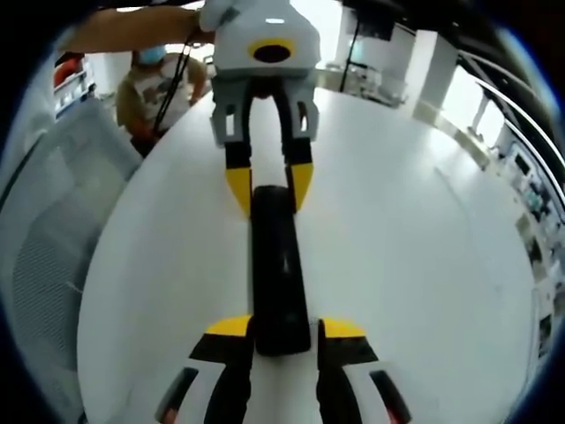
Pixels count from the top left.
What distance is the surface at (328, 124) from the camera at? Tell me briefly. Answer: Roughly 33.1 cm.
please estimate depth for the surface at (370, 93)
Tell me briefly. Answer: The depth is 200.1 cm.
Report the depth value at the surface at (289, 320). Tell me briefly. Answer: Roughly 10.7 cm.
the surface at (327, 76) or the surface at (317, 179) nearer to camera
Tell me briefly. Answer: The surface at (317, 179) is nearer the lens.
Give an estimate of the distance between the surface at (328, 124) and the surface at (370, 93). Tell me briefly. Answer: About 270.5 cm, straight-line.
